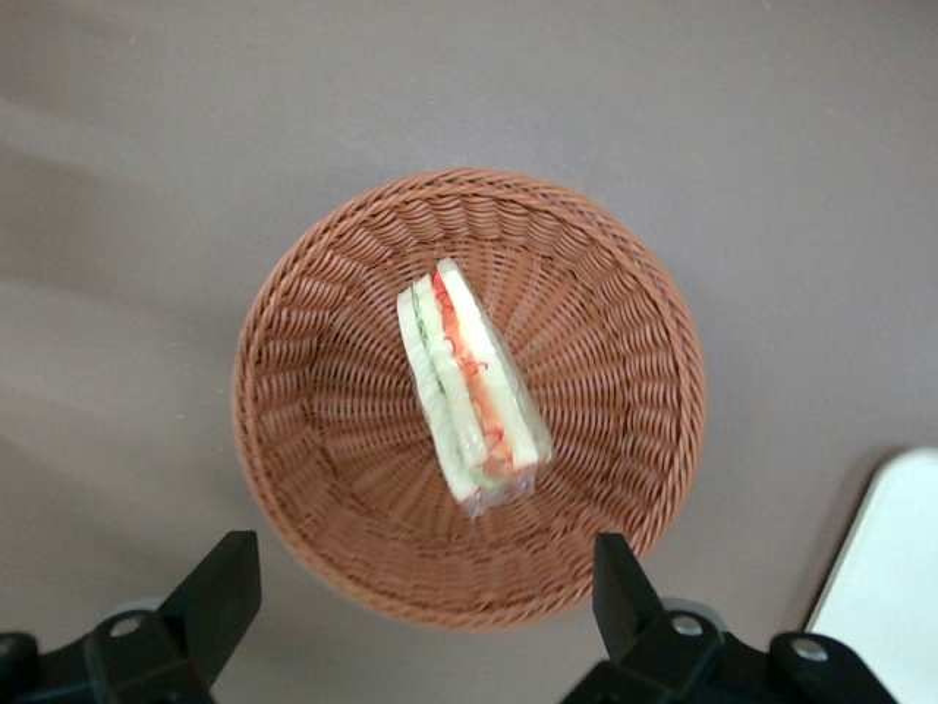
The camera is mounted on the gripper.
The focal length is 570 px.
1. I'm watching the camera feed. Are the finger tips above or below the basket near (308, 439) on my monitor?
below
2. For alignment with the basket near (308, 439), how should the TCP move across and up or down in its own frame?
left 10.1 cm, then down 4.1 cm
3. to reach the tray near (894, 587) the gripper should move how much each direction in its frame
right 32.8 cm, then down 15.9 cm, then forward 23.4 cm
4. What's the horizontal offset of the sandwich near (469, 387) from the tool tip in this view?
right 1.1 cm
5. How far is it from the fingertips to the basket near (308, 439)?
~25.2 cm
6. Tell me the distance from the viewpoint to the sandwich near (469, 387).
~30.0 cm
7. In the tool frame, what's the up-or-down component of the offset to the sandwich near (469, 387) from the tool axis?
up 1.4 cm
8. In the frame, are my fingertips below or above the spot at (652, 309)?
below
